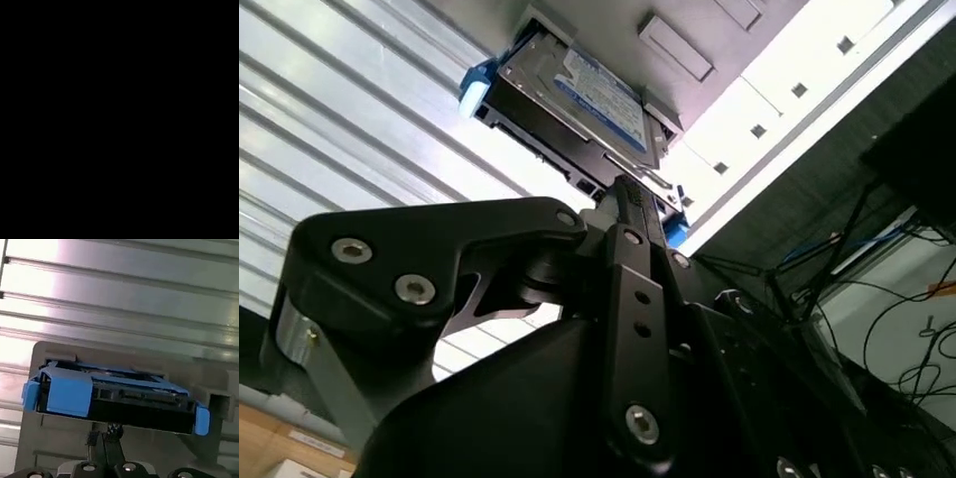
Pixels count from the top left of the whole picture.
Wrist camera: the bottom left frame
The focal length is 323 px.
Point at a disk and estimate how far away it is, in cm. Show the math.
Pixel: (112, 401)
Edges: (25, 382), (207, 408)
Apparent size = √((207 - 25)² + (408 - 382)²) = 184 px
Physical size ≈ 11.4 cm
Distance = focal length × physical size / apparent size = 323 × 11.4 / 184 = 20.0 cm
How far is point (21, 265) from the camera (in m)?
0.36
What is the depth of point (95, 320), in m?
0.36
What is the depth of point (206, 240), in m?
0.37
